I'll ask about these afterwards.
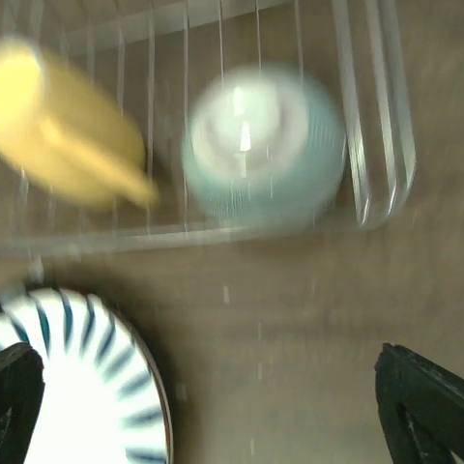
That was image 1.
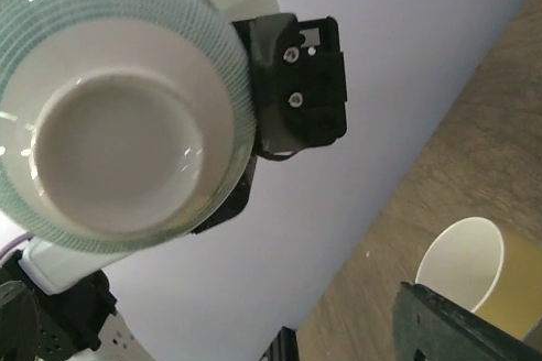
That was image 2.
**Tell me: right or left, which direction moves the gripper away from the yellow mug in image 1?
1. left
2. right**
2

